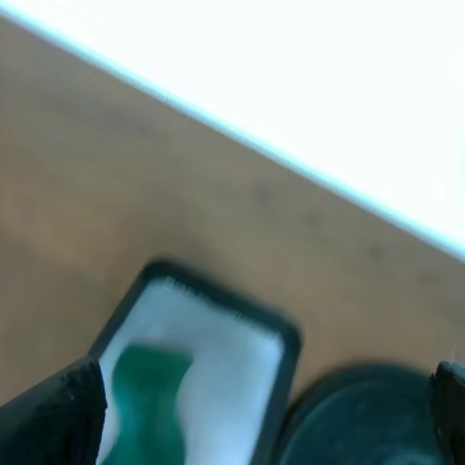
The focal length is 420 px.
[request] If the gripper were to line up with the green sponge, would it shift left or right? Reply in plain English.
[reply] The side of the gripper that the green sponge is on is the left.
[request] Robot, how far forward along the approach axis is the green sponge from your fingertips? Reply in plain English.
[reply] Looking down the gripper's axis, the fingertips are behind the green sponge by 222 millimeters.
